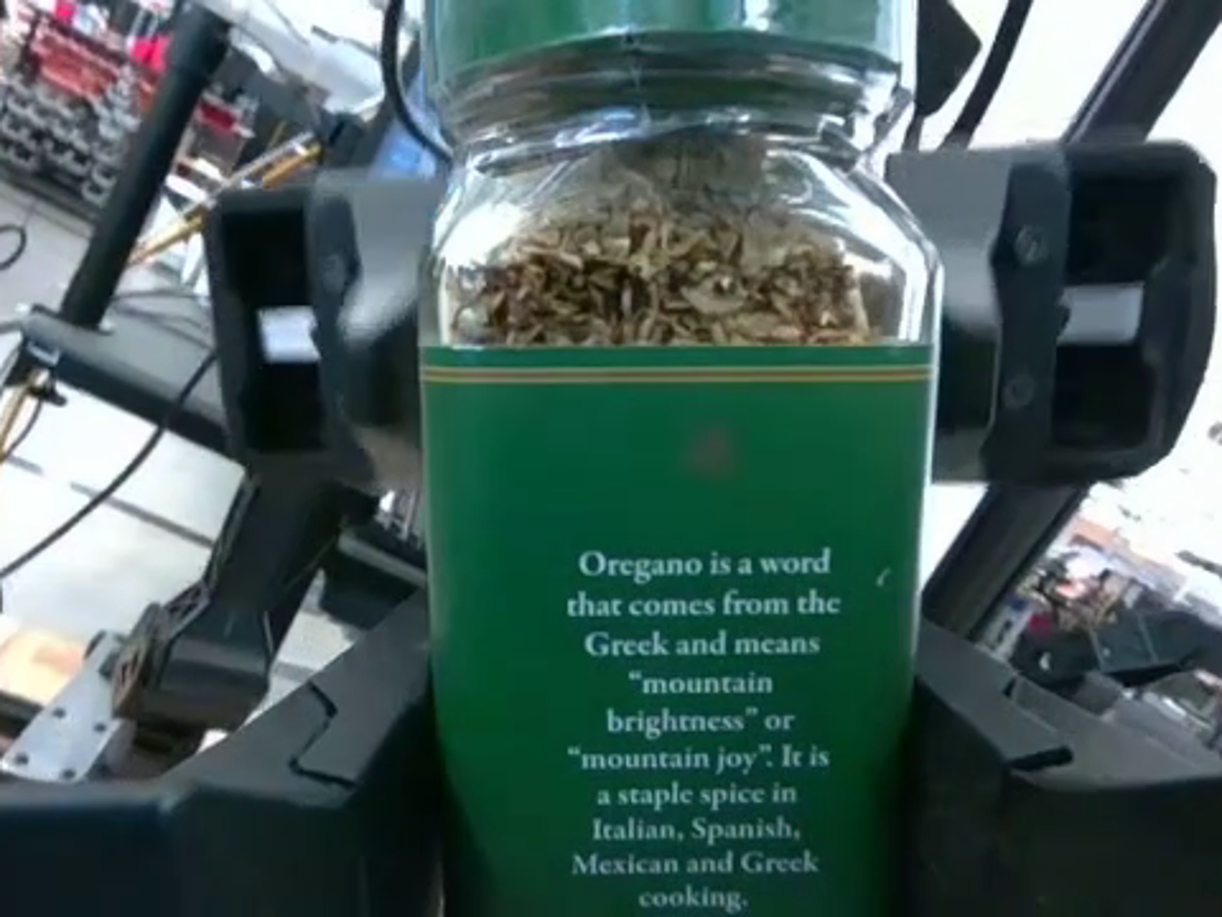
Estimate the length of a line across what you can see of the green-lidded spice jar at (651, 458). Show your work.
Real span ≈ 4.4 cm
Edges: (426, 458), (927, 458)
Span in the image = 927 − 426 = 501 px
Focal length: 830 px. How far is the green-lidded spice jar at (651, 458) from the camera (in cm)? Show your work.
Distance from the camera = focal length × real span ÷ span in the image = 830 × 4.4 ÷ 501 = 7.3 cm
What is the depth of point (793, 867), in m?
0.073
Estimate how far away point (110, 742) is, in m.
0.571
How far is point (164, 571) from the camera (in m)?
2.557
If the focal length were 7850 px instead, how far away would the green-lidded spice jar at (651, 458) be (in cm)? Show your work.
Distance from the camera = focal length × real span ÷ span in the image = 7850 × 4.4 ÷ 501 = 68.9 cm
